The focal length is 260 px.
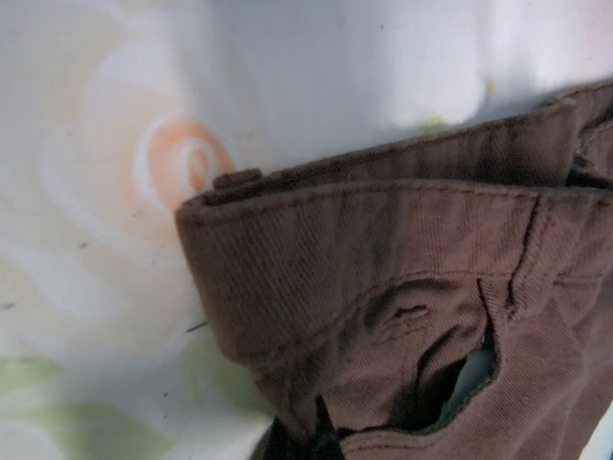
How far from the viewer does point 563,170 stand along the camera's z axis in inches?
5.16

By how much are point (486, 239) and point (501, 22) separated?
0.269ft

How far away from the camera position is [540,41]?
0.421ft

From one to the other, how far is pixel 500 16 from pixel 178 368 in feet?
0.55

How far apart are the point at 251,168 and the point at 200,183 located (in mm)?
14

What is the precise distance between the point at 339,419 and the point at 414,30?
0.14 meters

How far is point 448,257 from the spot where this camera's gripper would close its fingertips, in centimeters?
7.8

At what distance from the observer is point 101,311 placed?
61 millimetres

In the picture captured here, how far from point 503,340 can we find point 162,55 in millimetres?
168

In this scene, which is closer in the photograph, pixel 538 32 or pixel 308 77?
pixel 308 77

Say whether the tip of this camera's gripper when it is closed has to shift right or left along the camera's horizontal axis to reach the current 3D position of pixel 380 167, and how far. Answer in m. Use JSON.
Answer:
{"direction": "right", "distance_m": 0.029}

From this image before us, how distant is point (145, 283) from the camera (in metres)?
0.06

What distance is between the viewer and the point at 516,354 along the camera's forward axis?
130 millimetres

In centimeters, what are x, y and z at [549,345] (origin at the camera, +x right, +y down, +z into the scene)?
(12.7, 5.7, 13.5)

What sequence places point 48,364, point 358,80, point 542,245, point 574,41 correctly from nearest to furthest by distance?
point 48,364
point 358,80
point 542,245
point 574,41

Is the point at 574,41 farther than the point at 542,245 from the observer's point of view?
Yes

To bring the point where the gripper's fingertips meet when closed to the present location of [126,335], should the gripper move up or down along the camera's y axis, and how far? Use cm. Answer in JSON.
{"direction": "up", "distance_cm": 3.2}

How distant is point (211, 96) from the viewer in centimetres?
6.5

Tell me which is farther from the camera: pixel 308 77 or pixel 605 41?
pixel 605 41

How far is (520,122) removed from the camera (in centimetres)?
12.1

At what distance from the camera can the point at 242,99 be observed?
0.225ft

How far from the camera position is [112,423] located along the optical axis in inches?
2.56

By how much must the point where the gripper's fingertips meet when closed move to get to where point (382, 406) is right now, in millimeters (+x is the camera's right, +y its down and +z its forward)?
(37, 15, 19)

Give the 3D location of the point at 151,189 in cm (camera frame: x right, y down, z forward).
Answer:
(-3.8, -0.9, 6.2)

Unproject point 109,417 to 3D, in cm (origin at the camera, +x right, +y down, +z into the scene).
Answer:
(-5.3, 4.7, 6.5)

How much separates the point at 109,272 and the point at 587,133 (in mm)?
241

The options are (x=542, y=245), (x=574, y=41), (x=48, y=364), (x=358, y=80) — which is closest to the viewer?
(x=48, y=364)
